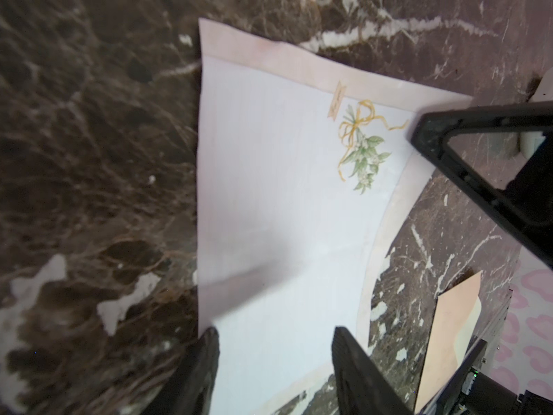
Q1. Identify whichever of the spot at [511, 36] and the spot at [260, 224] lies farther from the camera.
A1. I'd go with the spot at [511, 36].

Q2. I'm trying to tell which is farther from the camera, the spot at [382, 50] or the spot at [83, 283].
A2. It's the spot at [382, 50].

Q3. When you look at this picture and think about how far things are from the camera, which would you say is nearer, the spot at [257, 59] or the spot at [319, 208]?
A3. The spot at [257, 59], it seems.

Q4. What's the distance from my viewpoint to the spot at [265, 154]? Report lengths in meters.
A4. Roughly 0.093 meters from the viewpoint.

Q5. Tell me the distance between the spot at [382, 50] and the spot at [260, 224]. Report lengths in meters.
A5. It's about 0.106 meters.

